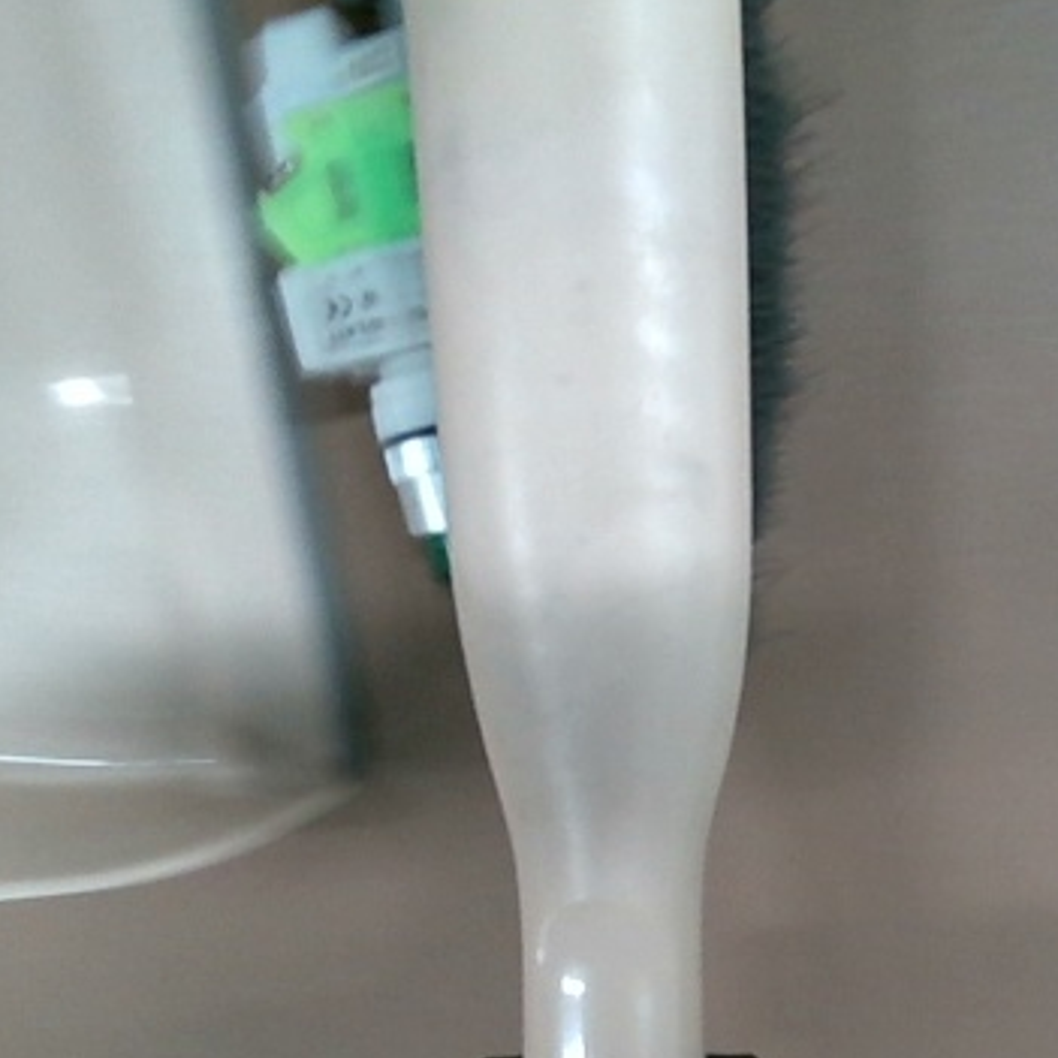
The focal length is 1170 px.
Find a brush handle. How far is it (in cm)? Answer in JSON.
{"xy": [577, 88], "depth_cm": 12.7}
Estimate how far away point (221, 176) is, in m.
0.18
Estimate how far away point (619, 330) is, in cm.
13.2
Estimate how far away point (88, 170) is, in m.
0.19
